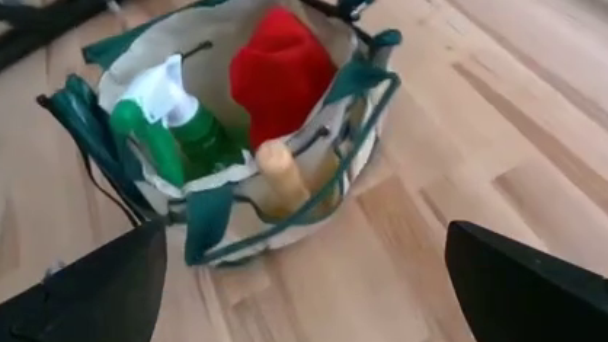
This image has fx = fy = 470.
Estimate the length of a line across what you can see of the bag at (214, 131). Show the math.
Physical span ≈ 20.8 cm
Edge pixels: (114, 187), (396, 30)
Span in the image = √((396 - 114)² + (187 - 30)²) = 323 px
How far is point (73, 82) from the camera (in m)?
0.325
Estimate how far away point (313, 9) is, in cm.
29.1
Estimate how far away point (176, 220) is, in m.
0.297
